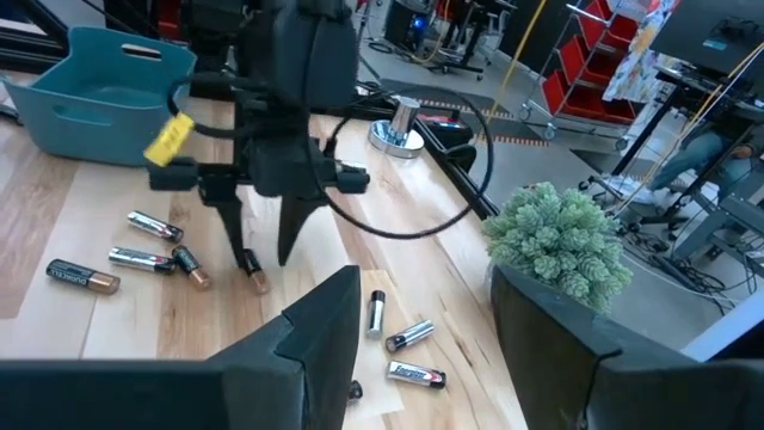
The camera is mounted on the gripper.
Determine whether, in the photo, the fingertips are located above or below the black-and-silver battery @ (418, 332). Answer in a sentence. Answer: The fingertips appear above the black-and-silver battery @ (418, 332) in the photo.
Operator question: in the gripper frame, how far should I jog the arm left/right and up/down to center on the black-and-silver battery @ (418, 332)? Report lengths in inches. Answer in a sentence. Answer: The in-plane displacement from the gripper axis to the black-and-silver battery @ (418, 332) amounts to 0.6 inches to the right and 6.6 inches down.
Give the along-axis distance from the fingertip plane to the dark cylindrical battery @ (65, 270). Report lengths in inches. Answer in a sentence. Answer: Along the gripper's pointing direction, the dark cylindrical battery @ (65, 270) lies ahead of the fingertips by 6.4 inches.
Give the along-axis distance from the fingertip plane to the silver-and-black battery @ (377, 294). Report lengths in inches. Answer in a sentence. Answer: Along the gripper's pointing direction, the silver-and-black battery @ (377, 294) lies ahead of the fingertips by 9.0 inches.
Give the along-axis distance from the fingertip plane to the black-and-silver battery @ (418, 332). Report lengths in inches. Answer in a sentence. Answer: Along the gripper's pointing direction, the black-and-silver battery @ (418, 332) lies ahead of the fingertips by 7.8 inches.
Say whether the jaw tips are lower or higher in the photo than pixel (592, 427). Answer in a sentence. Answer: The jaw tips are higher in the photo.
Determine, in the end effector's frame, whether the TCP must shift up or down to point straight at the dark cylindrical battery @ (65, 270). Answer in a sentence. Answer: In the gripper's frame, the vertical direction toward the dark cylindrical battery @ (65, 270) is down.
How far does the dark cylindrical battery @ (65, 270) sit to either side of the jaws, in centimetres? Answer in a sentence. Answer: The sideways correction needed to align the end effector with the dark cylindrical battery @ (65, 270) is 26.0 centimetres to the left.
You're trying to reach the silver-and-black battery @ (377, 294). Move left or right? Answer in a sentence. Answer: The side of the gripper that the silver-and-black battery @ (377, 294) is on is the left.
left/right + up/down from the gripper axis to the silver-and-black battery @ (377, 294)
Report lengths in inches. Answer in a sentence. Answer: To center the silver-and-black battery @ (377, 294) on the tool axis, the gripper moves 0.8 inches to the left and 5.7 inches down.
